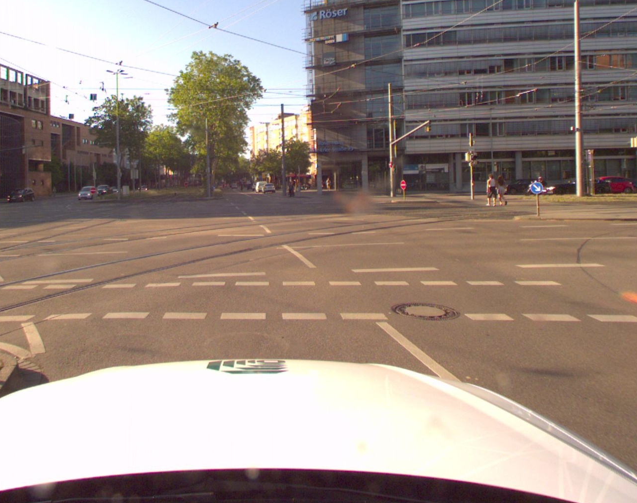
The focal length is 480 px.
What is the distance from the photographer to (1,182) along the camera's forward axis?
194 feet

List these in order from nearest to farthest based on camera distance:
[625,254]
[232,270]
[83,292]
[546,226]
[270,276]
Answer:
[83,292], [270,276], [232,270], [625,254], [546,226]

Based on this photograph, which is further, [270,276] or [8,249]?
[8,249]

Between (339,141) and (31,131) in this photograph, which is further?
(31,131)

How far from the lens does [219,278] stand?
7.84 metres

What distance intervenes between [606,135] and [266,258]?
175 feet

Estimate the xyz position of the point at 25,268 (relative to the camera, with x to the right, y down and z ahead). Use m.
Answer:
(-5.78, 0.36, 8.80)

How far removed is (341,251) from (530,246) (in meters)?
4.29

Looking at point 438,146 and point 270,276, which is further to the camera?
point 438,146

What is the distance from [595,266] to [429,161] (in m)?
46.5

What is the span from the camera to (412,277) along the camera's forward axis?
8.18m

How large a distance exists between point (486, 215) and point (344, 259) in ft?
44.0

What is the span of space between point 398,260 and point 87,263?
6.24m

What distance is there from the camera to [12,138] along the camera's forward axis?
62072 mm

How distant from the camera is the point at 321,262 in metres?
9.49

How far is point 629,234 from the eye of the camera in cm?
1437

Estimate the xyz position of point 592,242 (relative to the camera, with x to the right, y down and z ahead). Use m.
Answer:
(6.33, -0.33, 12.72)

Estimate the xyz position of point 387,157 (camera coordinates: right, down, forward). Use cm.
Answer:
(801, -1146, 5951)

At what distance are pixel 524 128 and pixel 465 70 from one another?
27.5ft

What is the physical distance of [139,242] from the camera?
12.8 meters

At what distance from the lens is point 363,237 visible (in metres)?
13.8

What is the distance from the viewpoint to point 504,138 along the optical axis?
2056 inches

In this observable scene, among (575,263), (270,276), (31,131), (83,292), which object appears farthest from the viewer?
(31,131)
